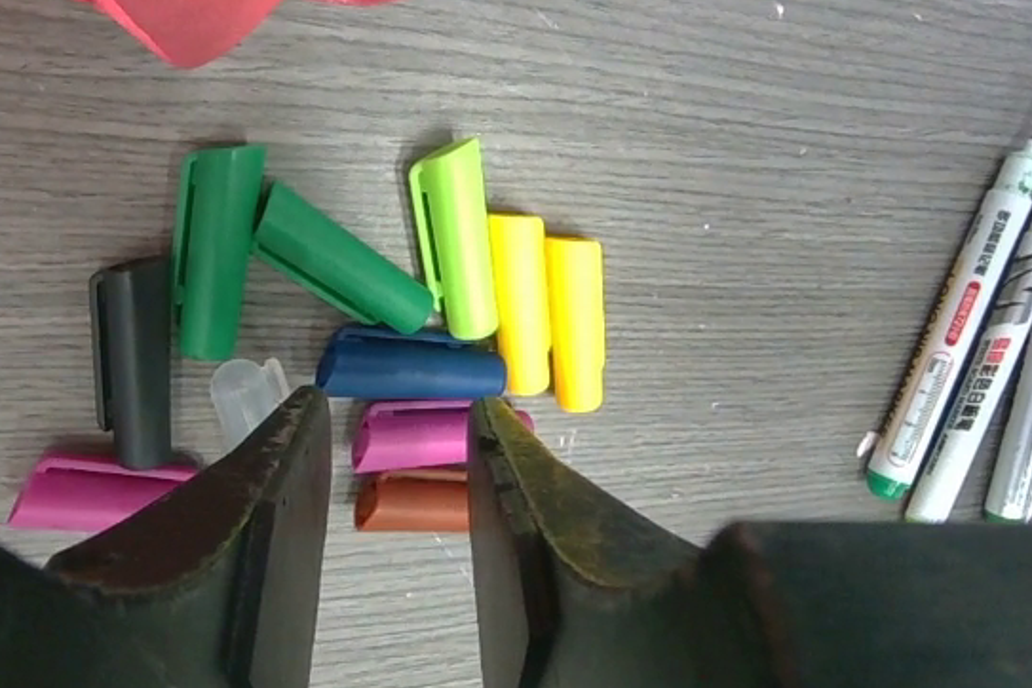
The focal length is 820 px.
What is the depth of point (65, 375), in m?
0.158
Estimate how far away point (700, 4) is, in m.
0.184
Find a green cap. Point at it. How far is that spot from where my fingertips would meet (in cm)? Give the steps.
Where the fingertips would meet: pixel (394, 414), depth ≈ 14.9 cm
Green cap: pixel (305, 244), depth ≈ 15.7 cm
Ahead = object depth - fingertip depth = 15.7 - 14.9 = 0.8 cm
Right of the fingertips ≈ -1.7 cm
Down from the fingertips ≈ -3.1 cm
Straight-line distance = √(ahead² + right² + down²) = √(0.8² + (-1.7)² + (-3.1)²) = 3.6 cm
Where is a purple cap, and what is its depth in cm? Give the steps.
Position in the image: (411, 432)
Edge pixels: (410, 401), (412, 465)
Size in the image = √((412 - 410)² + (465 - 401)²) = 64 px
Actual size ≈ 1.4 cm
Distance = focal length × actual size / size in the image = 820 × 1.4 / 64 = 17.9 cm
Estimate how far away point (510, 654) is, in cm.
8.6
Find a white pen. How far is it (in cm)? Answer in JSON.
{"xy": [1010, 200], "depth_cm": 22.4}
